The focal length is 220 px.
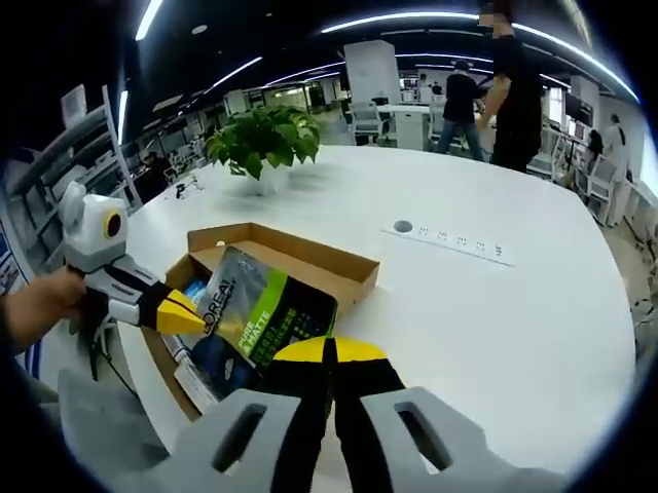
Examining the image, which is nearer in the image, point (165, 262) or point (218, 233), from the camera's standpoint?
point (218, 233)

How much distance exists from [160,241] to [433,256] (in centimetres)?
82.4

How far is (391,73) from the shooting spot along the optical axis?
3.903 meters

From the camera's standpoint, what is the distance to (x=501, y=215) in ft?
1.353

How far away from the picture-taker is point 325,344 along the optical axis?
3.95 inches

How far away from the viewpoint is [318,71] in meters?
4.686

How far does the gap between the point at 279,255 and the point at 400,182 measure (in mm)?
426

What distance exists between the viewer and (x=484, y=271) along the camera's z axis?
0.305 m

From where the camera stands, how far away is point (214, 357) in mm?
155

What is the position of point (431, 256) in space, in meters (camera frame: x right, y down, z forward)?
(0.183, 0.024, 0.361)

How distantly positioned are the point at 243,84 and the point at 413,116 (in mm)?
5357

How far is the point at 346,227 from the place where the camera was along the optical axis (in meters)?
0.471

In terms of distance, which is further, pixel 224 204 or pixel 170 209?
pixel 170 209

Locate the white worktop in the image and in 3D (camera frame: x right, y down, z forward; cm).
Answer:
(483,308), at (23.1, 9.9, 25.4)

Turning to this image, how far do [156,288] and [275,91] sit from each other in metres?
6.837

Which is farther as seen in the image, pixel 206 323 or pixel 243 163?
pixel 243 163

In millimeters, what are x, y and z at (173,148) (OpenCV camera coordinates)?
(-4665, -2826, 4764)

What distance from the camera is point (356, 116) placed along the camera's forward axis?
294.5cm
